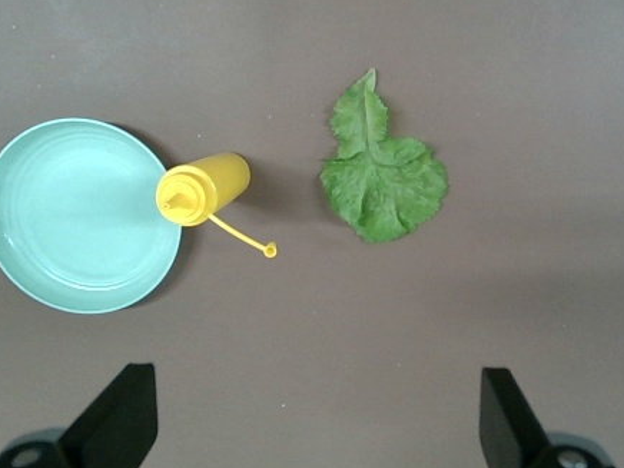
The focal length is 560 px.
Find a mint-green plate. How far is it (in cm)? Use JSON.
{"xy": [78, 234], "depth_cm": 56.6}
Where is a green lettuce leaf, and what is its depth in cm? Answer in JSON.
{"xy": [387, 183], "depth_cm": 55.6}
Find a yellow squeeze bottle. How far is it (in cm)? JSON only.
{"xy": [192, 191], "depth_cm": 41.2}
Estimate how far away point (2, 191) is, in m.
0.549
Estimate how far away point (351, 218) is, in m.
0.554
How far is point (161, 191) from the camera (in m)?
0.413
